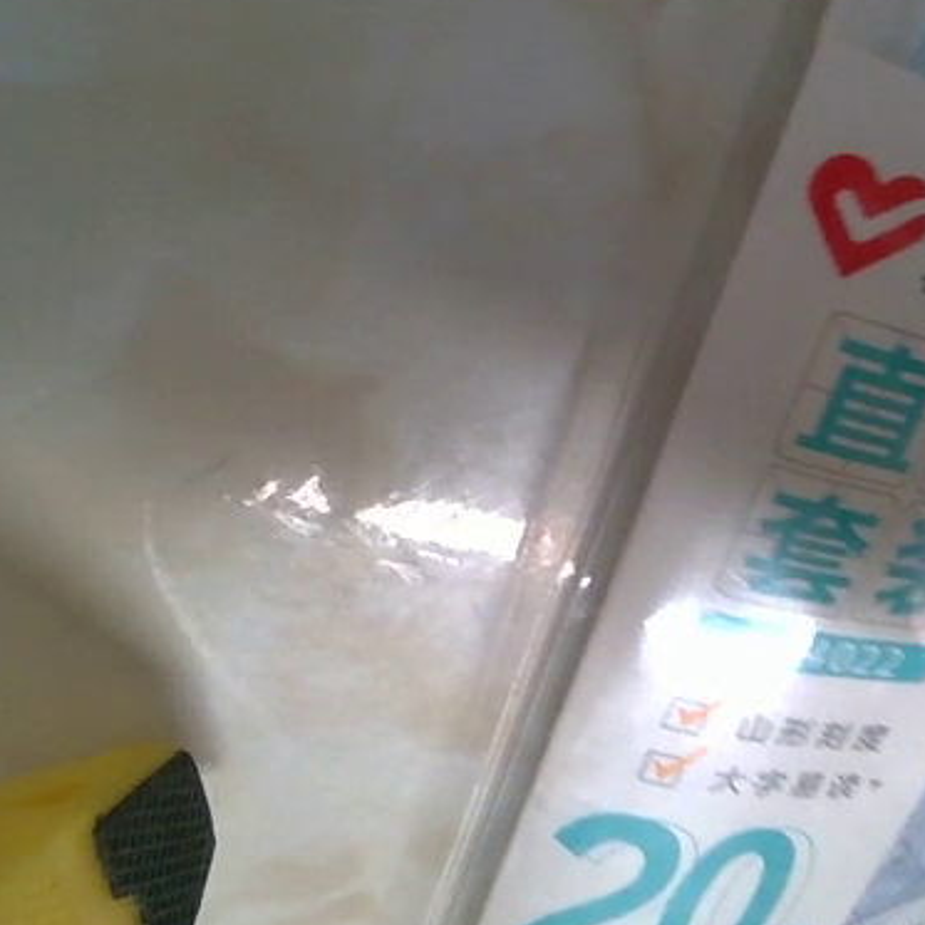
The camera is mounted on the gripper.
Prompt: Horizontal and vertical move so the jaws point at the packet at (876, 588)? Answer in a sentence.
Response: Lining the jaws up with the packet at (876, 588) requires a translation of 2.7 cm to the right and 1.4 cm up.

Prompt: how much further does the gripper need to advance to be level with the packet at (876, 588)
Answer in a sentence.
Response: The packet at (876, 588) lies ahead of the gripper tips, along the gripper axis, by 1.6 cm.

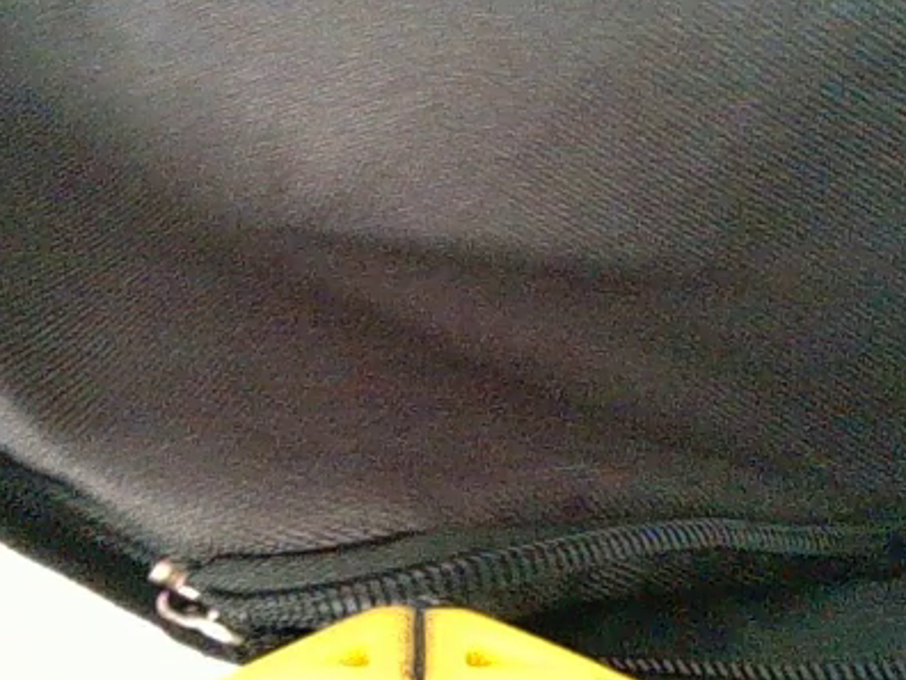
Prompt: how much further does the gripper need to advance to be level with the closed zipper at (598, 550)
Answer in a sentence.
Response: The closed zipper at (598, 550) lies ahead of the gripper tips, along the gripper axis, by 3.5 cm.

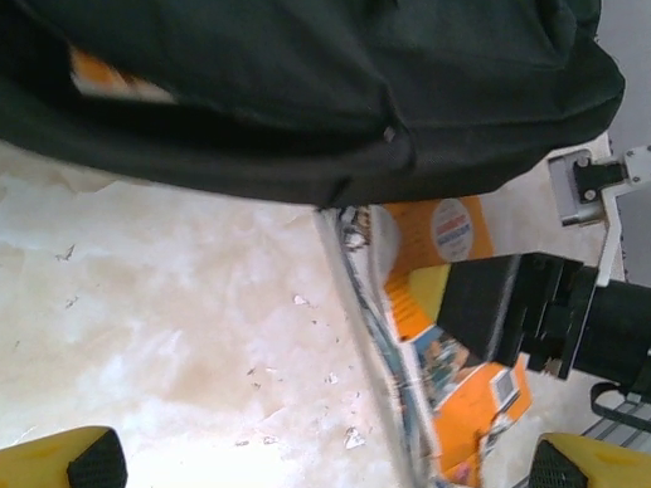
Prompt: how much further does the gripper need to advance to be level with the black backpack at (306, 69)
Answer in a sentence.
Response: The black backpack at (306, 69) lies ahead of the gripper tips, along the gripper axis, by 13.8 cm.

